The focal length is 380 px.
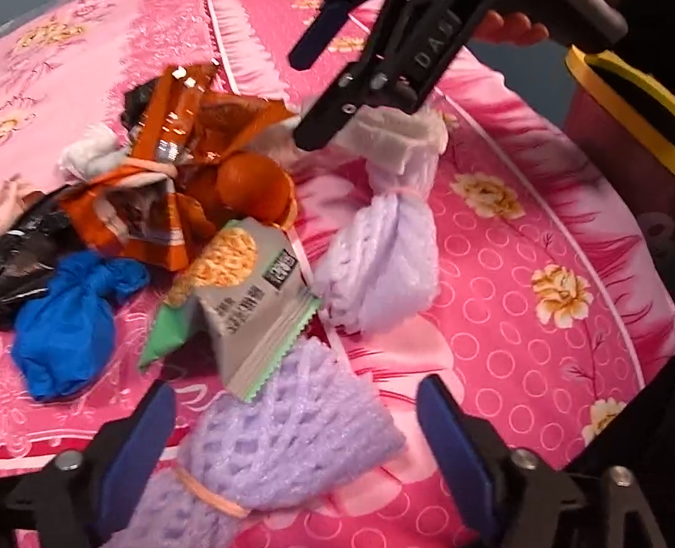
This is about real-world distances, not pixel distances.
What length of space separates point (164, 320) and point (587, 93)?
393mm

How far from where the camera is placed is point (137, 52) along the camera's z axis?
1.245 feet

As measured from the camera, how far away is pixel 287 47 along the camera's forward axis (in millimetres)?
371

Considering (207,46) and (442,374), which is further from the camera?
(207,46)

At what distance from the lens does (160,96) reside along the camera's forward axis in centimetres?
15.6

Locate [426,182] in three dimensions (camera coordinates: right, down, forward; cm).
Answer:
(4.8, -4.8, 19.2)

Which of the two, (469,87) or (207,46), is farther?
(207,46)

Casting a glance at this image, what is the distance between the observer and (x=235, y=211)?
183mm

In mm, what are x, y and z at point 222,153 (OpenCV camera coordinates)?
(-58, -63, 182)

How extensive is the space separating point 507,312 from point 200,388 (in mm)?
159

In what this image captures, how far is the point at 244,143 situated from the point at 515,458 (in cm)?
18.3

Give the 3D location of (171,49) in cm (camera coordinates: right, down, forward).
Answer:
(-19.9, -28.6, 37.7)

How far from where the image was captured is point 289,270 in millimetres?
154

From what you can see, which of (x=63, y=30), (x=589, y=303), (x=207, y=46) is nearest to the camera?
(x=589, y=303)

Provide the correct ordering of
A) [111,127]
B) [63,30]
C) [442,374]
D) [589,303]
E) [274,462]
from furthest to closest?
[63,30]
[111,127]
[589,303]
[442,374]
[274,462]

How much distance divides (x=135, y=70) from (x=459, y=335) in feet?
1.435

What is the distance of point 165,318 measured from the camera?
0.138m

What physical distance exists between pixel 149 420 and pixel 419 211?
0.142m

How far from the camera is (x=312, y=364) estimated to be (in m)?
0.136

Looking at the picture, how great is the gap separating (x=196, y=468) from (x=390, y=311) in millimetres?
95

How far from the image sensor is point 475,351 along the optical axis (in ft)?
0.569

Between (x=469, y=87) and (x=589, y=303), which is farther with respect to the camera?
(x=469, y=87)

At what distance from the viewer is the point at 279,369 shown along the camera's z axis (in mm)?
133
